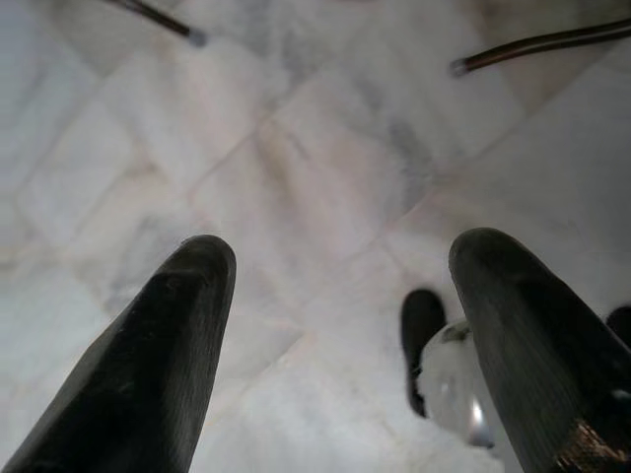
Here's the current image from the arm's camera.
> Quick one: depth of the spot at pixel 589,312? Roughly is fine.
7cm.
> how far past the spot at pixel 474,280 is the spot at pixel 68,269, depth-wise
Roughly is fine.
64cm.
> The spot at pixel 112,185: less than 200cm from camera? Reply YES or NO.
YES.
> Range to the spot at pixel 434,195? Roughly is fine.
64cm.
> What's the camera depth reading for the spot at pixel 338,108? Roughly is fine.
68cm.
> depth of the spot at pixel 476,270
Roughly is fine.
9cm.
